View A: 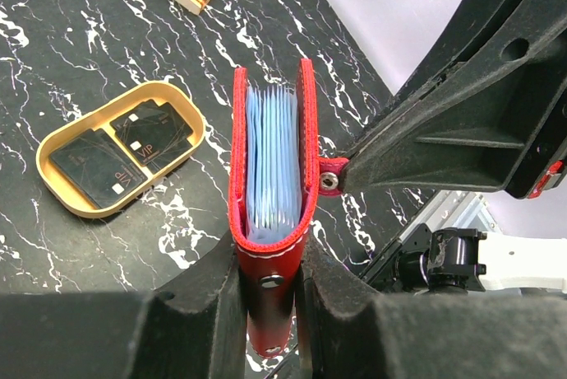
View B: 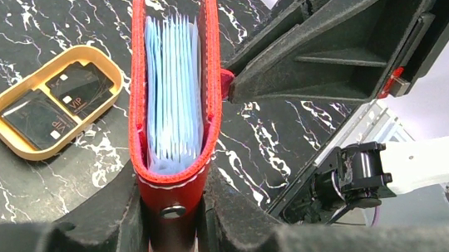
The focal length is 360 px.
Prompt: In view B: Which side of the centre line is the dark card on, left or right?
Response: left

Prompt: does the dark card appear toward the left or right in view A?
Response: left

